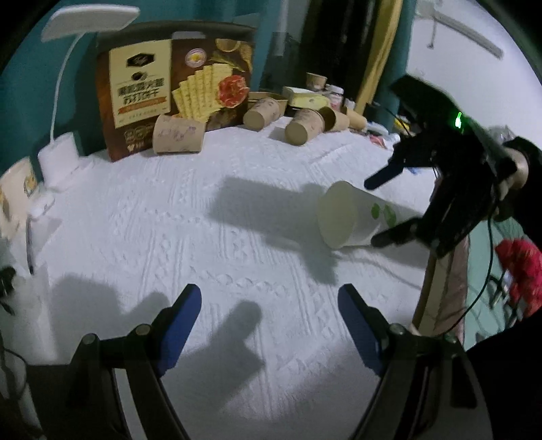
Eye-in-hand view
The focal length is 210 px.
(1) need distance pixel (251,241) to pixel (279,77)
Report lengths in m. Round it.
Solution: Approx. 1.39 metres
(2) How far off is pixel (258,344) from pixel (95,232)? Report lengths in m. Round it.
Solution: Approx. 0.22 metres
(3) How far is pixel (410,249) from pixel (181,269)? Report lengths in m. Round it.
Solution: Approx. 0.30 metres
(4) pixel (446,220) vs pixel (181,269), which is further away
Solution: Pixel (181,269)
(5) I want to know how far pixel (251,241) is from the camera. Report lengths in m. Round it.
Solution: Approx. 0.22 metres
